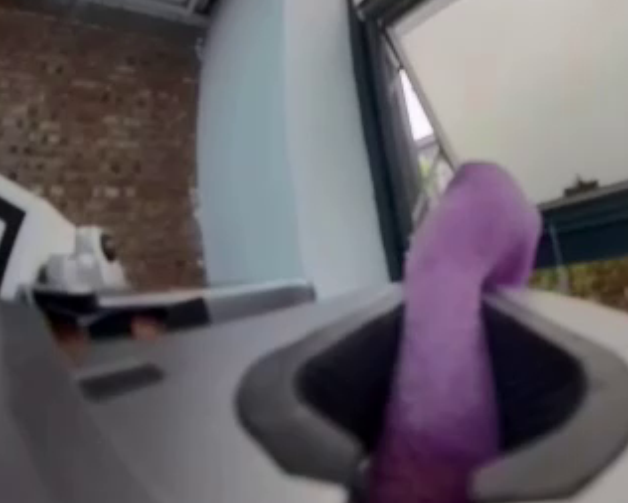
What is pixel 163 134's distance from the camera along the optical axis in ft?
4.712

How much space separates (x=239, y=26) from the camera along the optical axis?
3.127 ft

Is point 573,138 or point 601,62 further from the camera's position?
point 573,138

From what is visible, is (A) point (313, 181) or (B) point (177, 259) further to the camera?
(B) point (177, 259)

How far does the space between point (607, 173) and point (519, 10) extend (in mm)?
522

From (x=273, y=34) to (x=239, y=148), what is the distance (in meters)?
0.362

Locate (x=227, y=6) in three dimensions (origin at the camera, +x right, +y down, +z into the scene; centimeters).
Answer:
(-48.5, -101.6, 112.1)

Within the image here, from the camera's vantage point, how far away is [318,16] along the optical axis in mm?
715

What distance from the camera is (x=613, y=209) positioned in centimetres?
33.5

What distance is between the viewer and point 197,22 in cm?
143.4

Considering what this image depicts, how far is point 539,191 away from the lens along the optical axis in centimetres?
69.5

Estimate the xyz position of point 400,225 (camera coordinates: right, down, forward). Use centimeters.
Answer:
(21.7, -6.0, 76.5)

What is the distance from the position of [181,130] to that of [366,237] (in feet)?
3.887

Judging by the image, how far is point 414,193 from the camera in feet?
2.619

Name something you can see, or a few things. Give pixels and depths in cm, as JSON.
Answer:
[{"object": "purple cloth", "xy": [444, 336], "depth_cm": 9.7}]

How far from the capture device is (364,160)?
78.9 cm

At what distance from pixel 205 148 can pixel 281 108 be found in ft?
2.506

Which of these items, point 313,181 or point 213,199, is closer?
point 313,181
